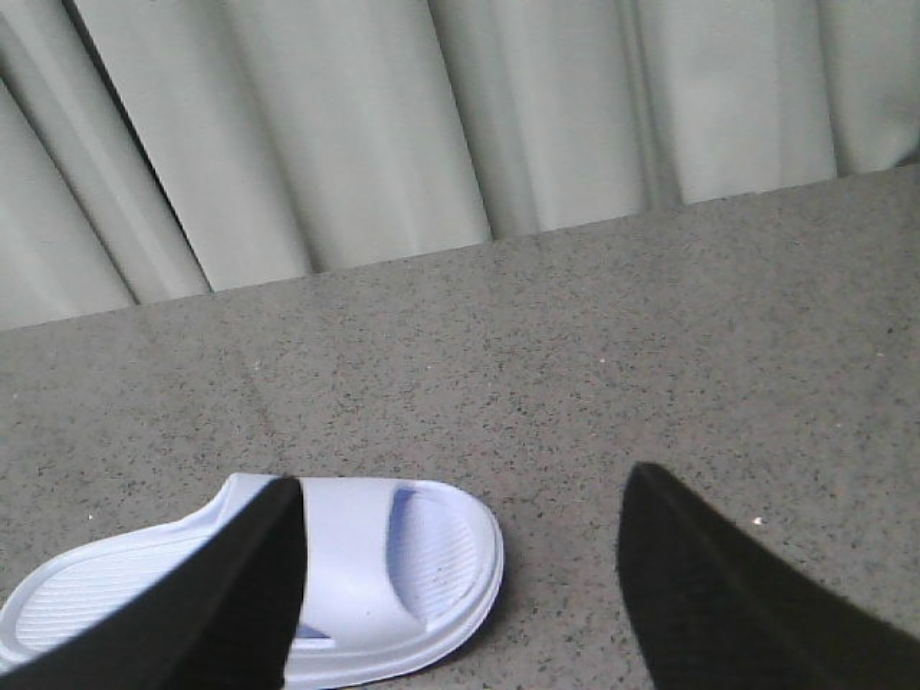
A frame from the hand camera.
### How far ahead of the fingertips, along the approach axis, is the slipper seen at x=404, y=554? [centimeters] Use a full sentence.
The along-axis distance from the fingertips to the slipper seen at x=404, y=554 works out to 16.9 cm.

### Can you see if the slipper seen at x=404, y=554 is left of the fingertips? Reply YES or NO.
YES.

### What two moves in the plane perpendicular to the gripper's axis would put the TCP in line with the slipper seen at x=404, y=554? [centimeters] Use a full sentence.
To line the gripper up with the slipper seen at x=404, y=554 in its own frame, it should move 2.6 cm to the left and 13.9 cm down.

